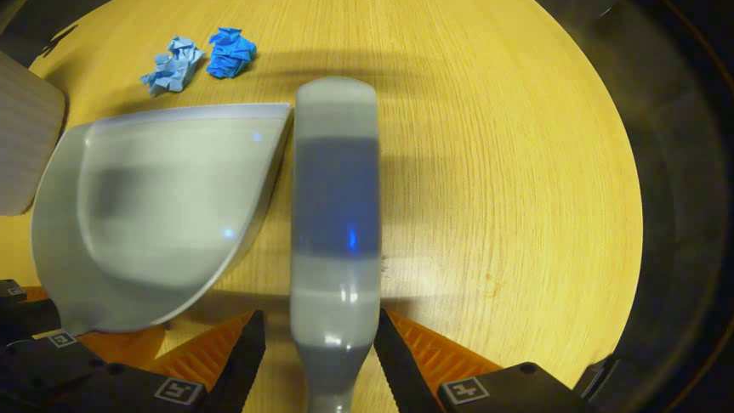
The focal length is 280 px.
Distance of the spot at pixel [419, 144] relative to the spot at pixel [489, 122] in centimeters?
approx. 6.0 cm
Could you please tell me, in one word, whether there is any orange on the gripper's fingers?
Yes
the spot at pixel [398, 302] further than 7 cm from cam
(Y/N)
Y
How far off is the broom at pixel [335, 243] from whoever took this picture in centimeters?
approx. 11.1 cm
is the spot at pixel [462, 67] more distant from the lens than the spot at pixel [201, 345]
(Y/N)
Y
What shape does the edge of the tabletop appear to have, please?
Round and curved
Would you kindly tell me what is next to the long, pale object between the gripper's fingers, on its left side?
A pale grey dustpan is next to the long object, on its left.
